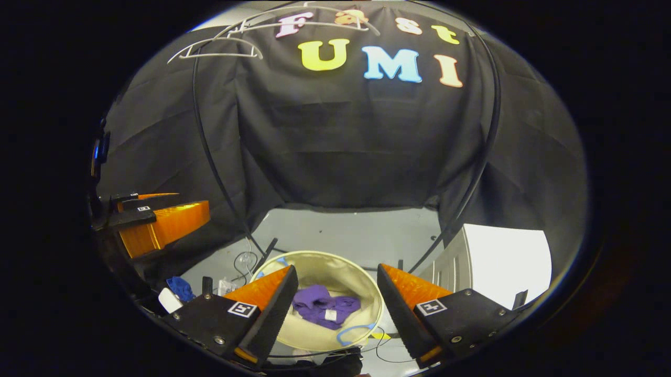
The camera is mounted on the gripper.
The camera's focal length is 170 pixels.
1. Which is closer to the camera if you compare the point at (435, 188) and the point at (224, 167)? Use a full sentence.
When the point at (435, 188) and the point at (224, 167) are compared by distance to the camera, the closer is the point at (224, 167).
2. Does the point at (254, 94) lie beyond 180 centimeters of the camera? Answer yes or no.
no
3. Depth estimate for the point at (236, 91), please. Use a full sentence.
The range from the camera to the point at (236, 91) is 77.4 centimeters.
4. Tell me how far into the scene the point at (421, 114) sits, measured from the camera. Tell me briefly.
The point at (421, 114) is at a depth of 78.2 centimeters.
